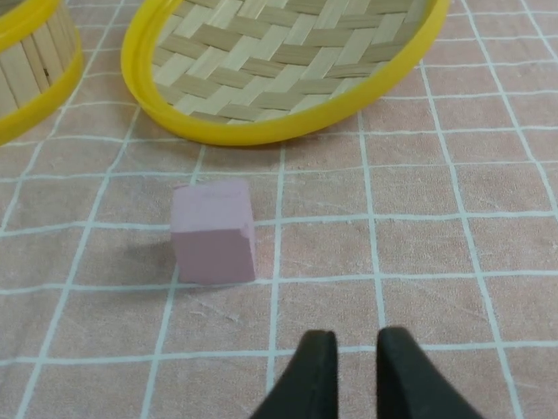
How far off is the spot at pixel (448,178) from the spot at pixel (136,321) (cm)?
17.9 cm
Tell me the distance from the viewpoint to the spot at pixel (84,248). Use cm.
31.6 cm
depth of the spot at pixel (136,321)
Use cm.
27.9 cm
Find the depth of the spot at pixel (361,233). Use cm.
30.5 cm
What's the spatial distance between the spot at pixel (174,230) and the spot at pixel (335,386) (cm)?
17.8 cm
